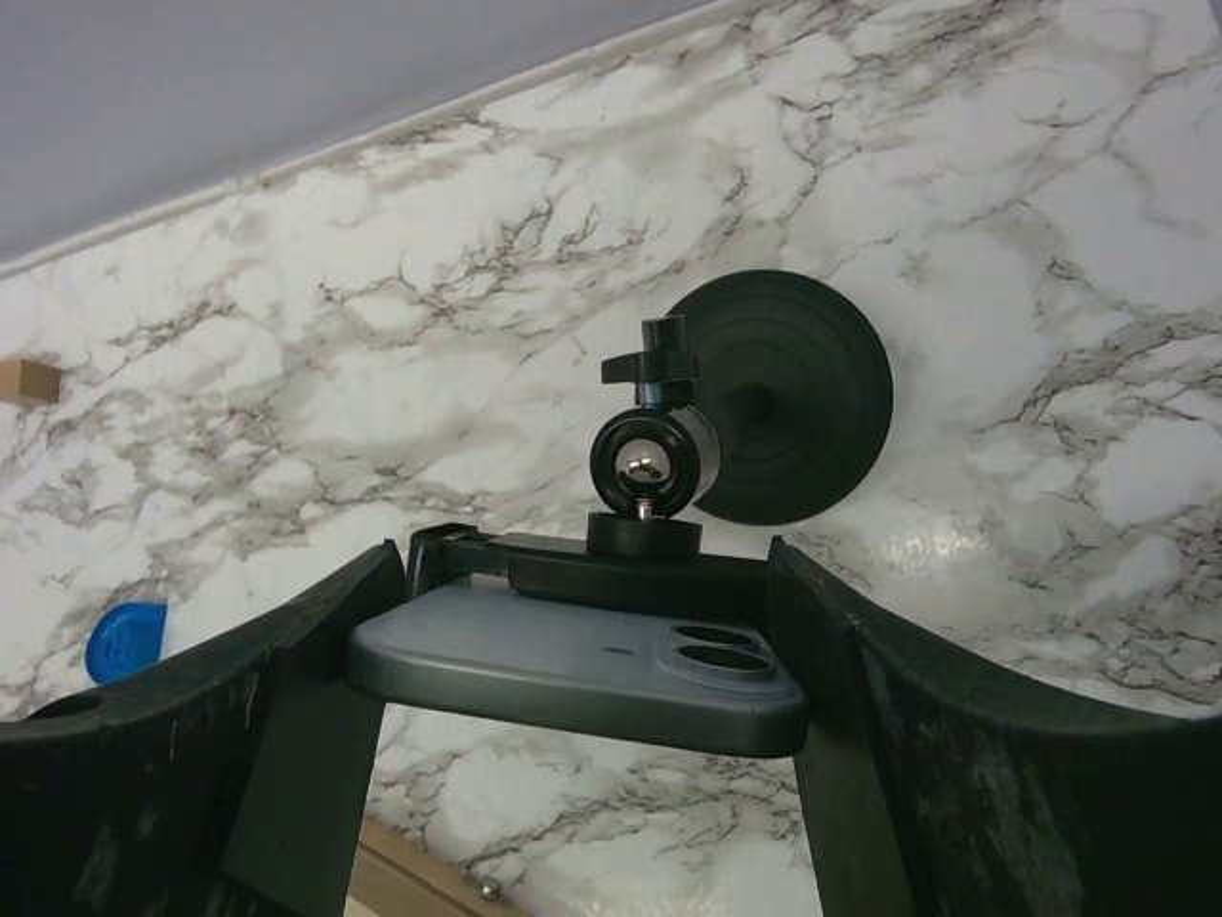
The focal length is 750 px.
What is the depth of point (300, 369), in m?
0.436
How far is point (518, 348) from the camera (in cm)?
39.7
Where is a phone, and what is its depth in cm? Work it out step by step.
Location: (472, 648)
Endpoints: (358, 626), (804, 698)
Span in the image = √((804 - 358)² + (698 - 626)²) = 452 px
Real span ≈ 7.0 cm
Distance = focal length · real span / span in the image = 750 · 7.0 / 452 = 11.6 cm
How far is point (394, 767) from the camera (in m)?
0.382
